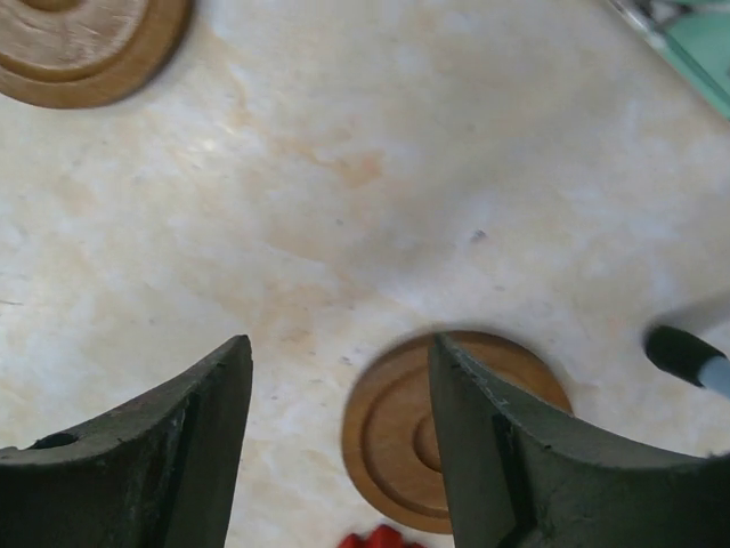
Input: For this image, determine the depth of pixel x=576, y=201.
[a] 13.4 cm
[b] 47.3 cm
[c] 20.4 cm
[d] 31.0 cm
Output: c
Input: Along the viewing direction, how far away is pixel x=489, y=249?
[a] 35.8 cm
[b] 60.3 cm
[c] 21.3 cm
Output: c
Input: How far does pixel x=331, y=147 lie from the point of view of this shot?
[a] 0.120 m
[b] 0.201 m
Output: b
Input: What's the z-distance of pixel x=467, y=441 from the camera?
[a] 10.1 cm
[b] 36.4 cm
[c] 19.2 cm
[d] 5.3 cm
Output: a
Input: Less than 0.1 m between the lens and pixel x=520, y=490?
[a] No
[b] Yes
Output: b
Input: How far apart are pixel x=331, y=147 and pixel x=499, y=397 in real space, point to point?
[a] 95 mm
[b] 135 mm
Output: b
